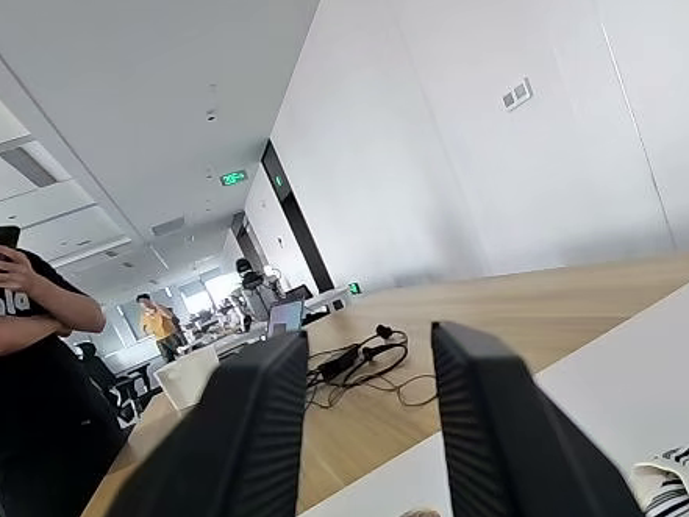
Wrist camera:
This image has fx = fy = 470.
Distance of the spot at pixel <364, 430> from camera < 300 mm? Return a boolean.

false

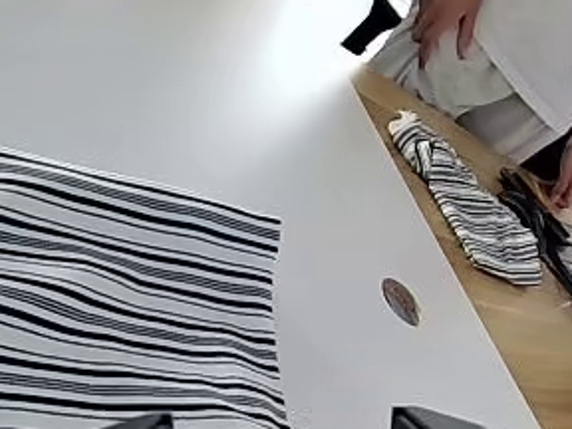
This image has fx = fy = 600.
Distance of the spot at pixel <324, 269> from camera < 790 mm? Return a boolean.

true

